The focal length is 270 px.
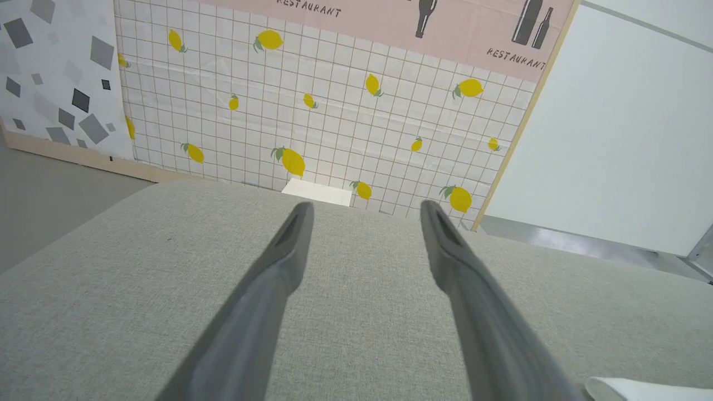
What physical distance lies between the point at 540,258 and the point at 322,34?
748 millimetres

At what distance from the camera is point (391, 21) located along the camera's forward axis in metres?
0.74

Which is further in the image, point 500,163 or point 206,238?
point 500,163

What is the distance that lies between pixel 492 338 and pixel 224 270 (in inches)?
10.67

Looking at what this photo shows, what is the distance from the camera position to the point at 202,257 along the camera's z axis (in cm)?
28.8

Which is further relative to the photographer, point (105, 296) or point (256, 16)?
point (256, 16)

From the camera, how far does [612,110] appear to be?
96.9 centimetres

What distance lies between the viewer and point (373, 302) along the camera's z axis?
10.65 inches

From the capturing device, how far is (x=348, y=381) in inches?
7.88

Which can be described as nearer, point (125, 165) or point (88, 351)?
point (88, 351)

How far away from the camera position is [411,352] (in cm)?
23.0

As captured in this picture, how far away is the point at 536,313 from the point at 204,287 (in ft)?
1.15

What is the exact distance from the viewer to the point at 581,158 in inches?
41.27

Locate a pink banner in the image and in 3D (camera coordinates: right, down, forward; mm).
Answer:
(473, 28), at (325, -444, 736)

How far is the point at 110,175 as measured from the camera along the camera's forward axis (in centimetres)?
103.6

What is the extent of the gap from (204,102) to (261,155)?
0.789ft

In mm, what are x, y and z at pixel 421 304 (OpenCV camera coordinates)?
(68, 118, 279)

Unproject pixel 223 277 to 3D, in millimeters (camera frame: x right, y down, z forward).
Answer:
(-130, 86, 267)
